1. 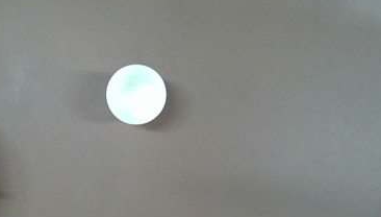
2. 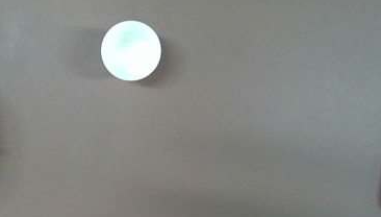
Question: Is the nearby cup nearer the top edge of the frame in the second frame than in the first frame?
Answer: yes

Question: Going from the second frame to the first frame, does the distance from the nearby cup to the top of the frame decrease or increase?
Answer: increase

